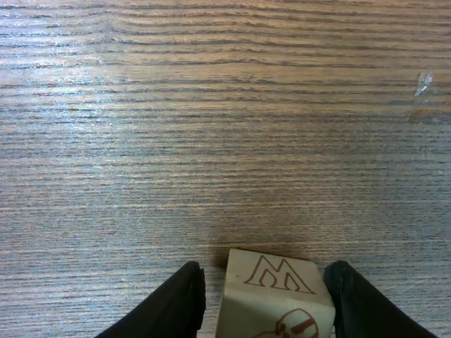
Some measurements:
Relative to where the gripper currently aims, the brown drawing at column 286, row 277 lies 0.6 cm right and 0.1 cm up.
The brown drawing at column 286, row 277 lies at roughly 9.4 cm from the camera.
